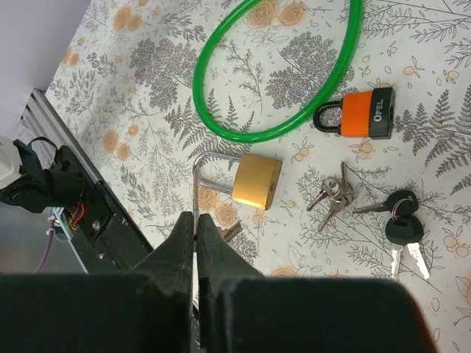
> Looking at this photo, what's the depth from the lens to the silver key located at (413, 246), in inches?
10.9 in
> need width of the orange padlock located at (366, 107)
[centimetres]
4.2 cm
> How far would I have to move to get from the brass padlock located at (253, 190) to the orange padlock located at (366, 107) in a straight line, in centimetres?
13.7 cm
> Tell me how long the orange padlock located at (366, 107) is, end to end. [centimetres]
7.4 cm
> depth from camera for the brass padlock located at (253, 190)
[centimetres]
35.3 cm
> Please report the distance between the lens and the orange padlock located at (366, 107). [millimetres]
292 mm
